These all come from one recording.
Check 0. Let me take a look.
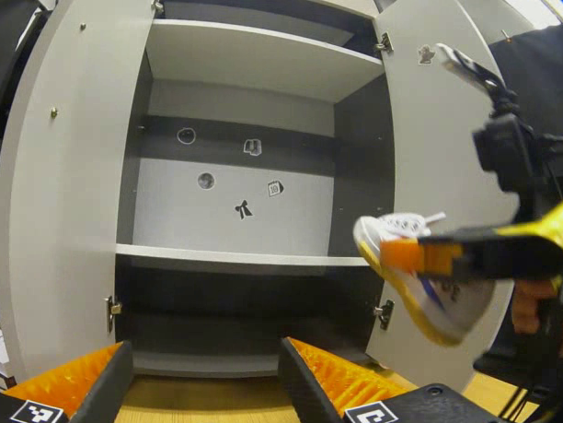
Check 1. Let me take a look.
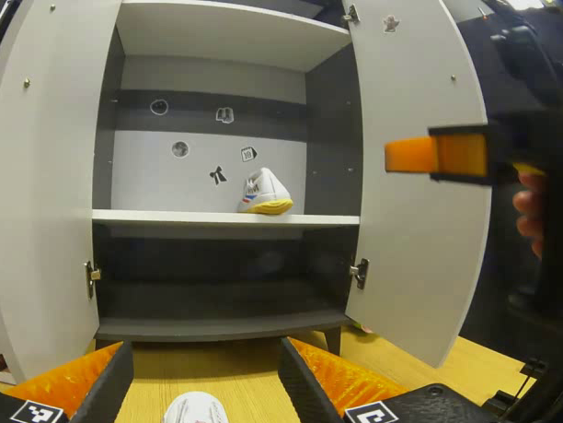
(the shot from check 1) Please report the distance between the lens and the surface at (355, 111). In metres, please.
roughly 0.527 m

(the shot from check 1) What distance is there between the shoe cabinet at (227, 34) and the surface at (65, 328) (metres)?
roughly 0.647 m

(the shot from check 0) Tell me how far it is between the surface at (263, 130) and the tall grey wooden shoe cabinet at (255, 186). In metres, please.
roughly 0.152 m

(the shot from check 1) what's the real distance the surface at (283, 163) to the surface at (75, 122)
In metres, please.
roughly 0.504 m

